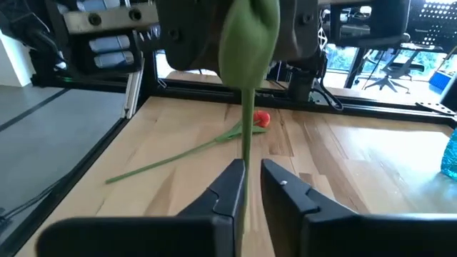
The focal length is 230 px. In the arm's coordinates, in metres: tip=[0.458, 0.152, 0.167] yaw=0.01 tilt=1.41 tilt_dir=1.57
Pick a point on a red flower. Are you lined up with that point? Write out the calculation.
Red flower: pixel (260, 114)
Where the gripper would land if lowered straight down: (256, 168)
Gap right in the picture ≈ 0.052 m
Gap up in the picture ≈ 0.331 m
Picture right, in the arm's axes = (cos(yaw), sin(yaw)) = (cos(0.01), sin(0.01)) = (1.000, 0.010)
Picture up, in the arm's axes = (-sin(yaw), cos(yaw)) = (-0.010, 1.000)
Move = gap right * picture right + gap up * picture up = 0.052 * (1.000, 0.010) + 0.331 * (-0.010, 1.000) = (0.049, 0.332) m
Target = tip + move = (0.458, 0.152) + (0.049, 0.332) = (0.507, 0.484) m
Length of the move = sqrt(0.049^2 + 0.332^2) = 0.336 m
Lined up (within 0.02 m)? 0.336 >= 0.02, so no
